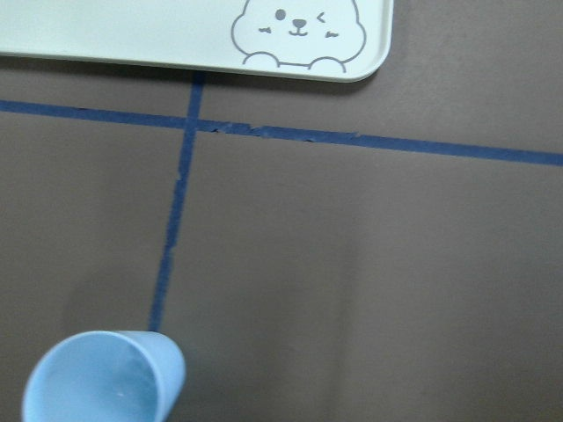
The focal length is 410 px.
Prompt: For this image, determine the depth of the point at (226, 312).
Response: About 30.6cm.

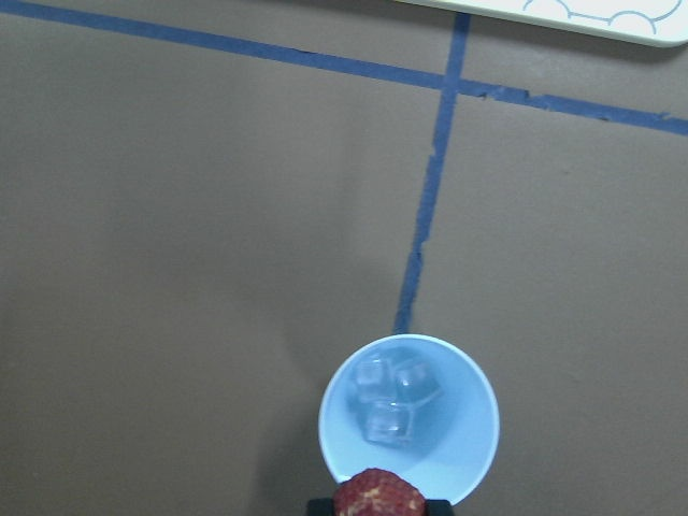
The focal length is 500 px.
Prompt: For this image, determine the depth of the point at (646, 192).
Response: About 30.5cm.

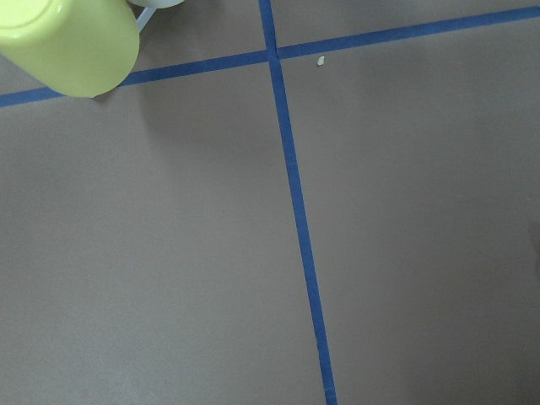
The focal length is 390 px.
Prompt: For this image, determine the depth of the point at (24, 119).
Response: About 32.5cm.

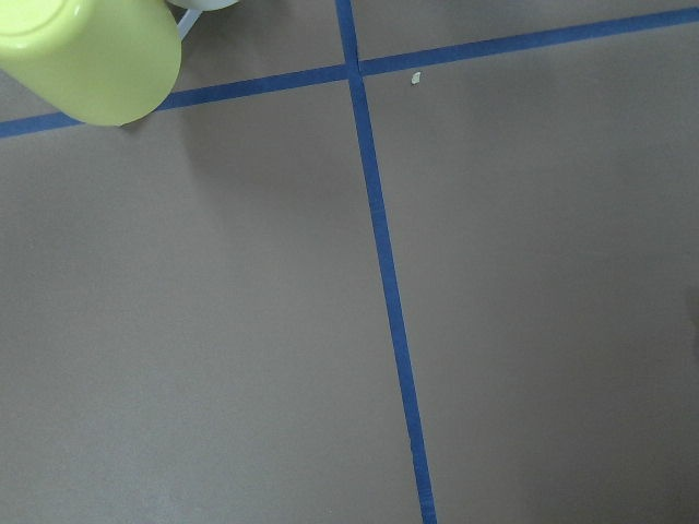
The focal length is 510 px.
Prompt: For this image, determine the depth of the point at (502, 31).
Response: About 32.9cm.

